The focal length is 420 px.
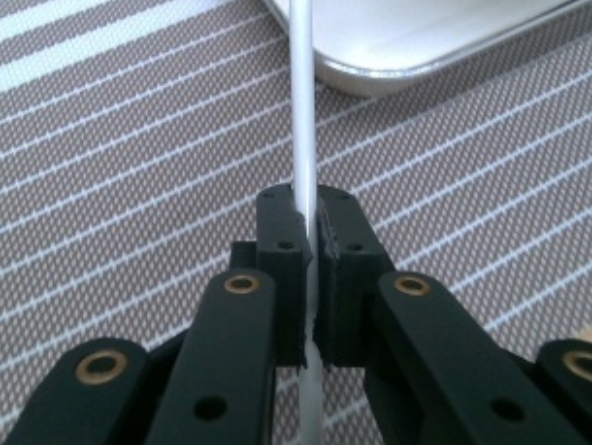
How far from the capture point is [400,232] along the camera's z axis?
12.5 cm

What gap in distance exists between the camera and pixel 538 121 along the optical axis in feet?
0.460

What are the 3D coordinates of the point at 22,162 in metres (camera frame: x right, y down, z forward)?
(-0.087, -0.019, 0.130)

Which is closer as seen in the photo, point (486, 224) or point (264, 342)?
point (264, 342)

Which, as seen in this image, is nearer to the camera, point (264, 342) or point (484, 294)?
point (264, 342)

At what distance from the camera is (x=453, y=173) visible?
13.2 cm

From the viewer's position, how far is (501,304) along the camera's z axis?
118 millimetres

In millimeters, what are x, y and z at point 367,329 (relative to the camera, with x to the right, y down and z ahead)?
(14, 21, 83)

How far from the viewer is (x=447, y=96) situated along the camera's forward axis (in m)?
0.143

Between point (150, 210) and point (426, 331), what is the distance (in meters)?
0.090

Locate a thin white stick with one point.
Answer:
[303, 111]

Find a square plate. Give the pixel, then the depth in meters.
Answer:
[406,43], 0.147 meters

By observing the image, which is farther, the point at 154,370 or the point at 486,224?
the point at 486,224

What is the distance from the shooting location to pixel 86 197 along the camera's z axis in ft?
0.413

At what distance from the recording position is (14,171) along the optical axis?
128 millimetres

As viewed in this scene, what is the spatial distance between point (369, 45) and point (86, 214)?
10.8 centimetres

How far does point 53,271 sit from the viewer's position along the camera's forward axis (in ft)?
0.384

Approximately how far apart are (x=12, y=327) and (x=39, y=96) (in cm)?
7.8

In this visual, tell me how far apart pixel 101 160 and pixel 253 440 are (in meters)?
0.111
